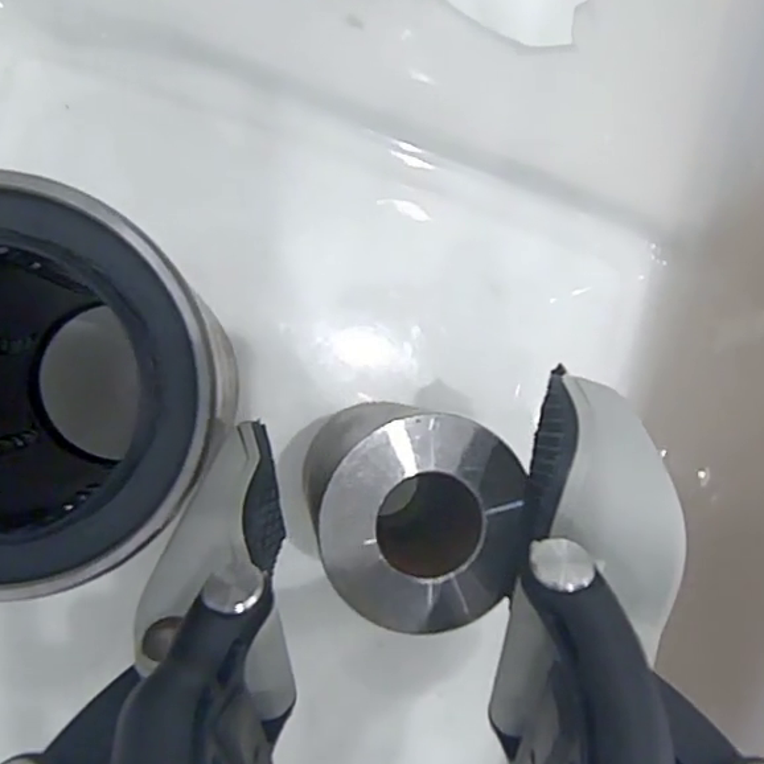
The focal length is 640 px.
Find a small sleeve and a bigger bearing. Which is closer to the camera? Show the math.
Small sleeve: pixel (444, 463), depth ≈ 10.5 cm
Bigger bearing: pixel (168, 374), depth ≈ 7.8 cm
Compare the depths: 7.8 < 10.5
Closer: bigger bearing
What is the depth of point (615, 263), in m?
0.165
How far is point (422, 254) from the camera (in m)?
0.155
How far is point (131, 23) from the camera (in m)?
0.133
